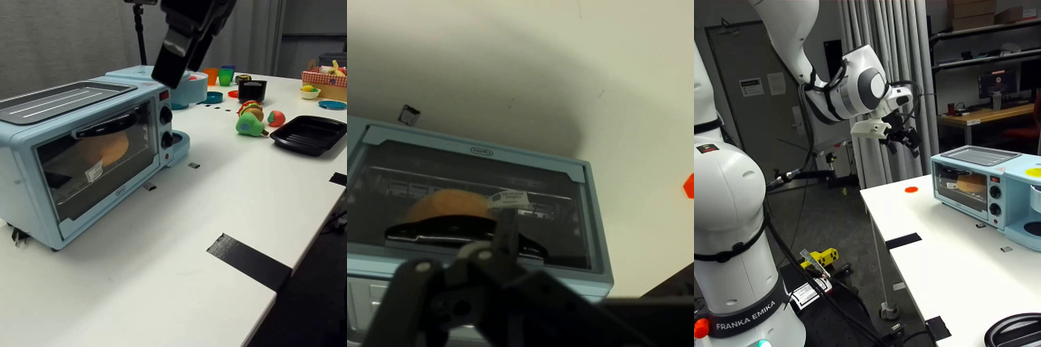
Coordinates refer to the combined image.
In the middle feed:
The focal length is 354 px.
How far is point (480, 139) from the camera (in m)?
0.439
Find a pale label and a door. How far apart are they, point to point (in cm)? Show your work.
Pale label: at (509, 199), depth ≈ 35.0 cm
Door: at (445, 169), depth ≈ 36.3 cm
Difference across the image ≈ 7.3 cm
Depth difference = 36.3 − 35.0 = 1.3 cm
Total distance = √(difference across the image² + depth difference²) = √(7.3² + 1.3²) = 7.4 cm
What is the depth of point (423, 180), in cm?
34.6
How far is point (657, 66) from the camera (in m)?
0.381
